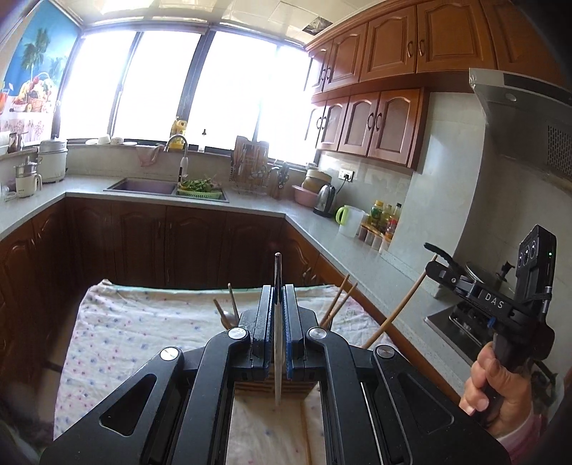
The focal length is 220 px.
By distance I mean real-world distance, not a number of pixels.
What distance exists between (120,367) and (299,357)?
410mm

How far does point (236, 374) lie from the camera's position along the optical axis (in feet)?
0.216

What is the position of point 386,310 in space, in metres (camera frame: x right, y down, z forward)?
(0.343, 0.233, 0.589)

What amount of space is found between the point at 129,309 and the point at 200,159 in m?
1.380

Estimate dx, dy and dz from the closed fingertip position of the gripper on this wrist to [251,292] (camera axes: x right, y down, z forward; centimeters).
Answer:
(-6.7, 12.6, 47.1)

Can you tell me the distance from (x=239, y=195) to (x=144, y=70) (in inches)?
57.67

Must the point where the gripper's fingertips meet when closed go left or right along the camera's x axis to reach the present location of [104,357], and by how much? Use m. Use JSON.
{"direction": "left", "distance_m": 0.324}

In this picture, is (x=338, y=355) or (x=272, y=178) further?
(x=272, y=178)

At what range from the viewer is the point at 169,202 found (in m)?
1.108

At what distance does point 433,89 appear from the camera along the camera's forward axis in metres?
0.646

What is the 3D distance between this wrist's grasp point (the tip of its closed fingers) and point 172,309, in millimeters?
444

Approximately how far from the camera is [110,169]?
1.334 meters

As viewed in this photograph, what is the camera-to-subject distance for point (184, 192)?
1255 mm

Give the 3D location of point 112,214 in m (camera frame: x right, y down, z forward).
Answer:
(-0.932, -0.116, 1.008)

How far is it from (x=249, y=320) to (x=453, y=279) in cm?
20.6

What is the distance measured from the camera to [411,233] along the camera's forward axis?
860 mm

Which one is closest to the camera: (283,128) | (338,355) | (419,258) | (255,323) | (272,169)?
(338,355)

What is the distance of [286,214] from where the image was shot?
4.446 feet

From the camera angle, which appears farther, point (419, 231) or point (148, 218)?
point (148, 218)

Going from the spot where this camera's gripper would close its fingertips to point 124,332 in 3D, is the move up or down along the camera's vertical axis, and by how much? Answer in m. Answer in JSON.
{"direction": "down", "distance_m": 0.171}

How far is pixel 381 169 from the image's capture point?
1.325 metres

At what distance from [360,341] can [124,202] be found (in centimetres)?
126.7

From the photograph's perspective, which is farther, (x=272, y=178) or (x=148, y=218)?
(x=272, y=178)

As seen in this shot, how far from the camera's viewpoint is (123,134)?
1.427m

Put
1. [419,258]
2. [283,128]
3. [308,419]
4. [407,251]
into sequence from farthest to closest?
[283,128] > [407,251] > [419,258] > [308,419]

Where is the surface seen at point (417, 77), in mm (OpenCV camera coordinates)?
(624, -690, 628)

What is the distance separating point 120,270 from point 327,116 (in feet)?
5.896
